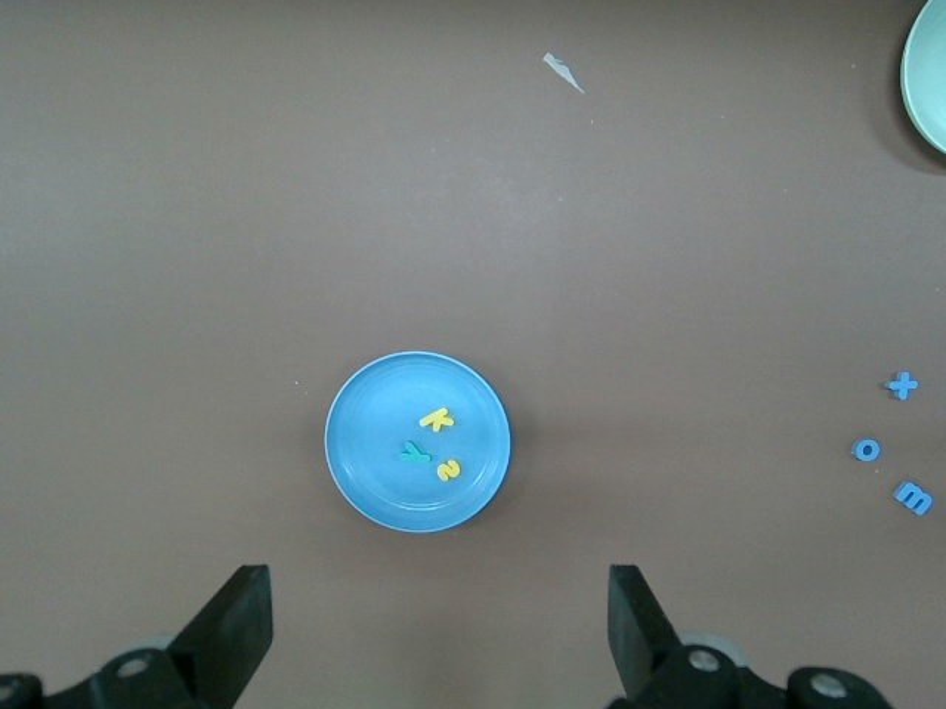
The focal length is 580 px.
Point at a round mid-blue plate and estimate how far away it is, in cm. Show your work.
Location: (419, 466)
Edges: (325, 442), (510, 442)
Apparent span = 510 - 325 = 185 px
Actual span ~ 19.8 cm
Depth = focal length * actual span / apparent span = 580 * 19.8 / 185 = 62.1 cm
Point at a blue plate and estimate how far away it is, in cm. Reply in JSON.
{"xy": [918, 55], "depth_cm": 56.0}
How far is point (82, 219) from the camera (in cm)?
61.1
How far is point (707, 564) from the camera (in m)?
0.64
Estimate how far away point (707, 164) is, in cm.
58.9
